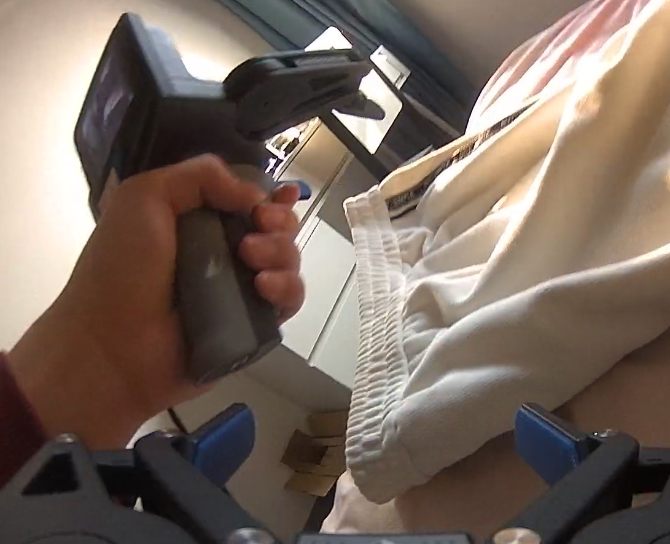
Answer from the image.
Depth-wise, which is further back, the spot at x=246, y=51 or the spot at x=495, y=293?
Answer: spot at x=246, y=51
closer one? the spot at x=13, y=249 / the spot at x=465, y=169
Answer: spot at x=465, y=169
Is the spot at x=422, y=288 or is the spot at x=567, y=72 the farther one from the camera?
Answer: spot at x=567, y=72
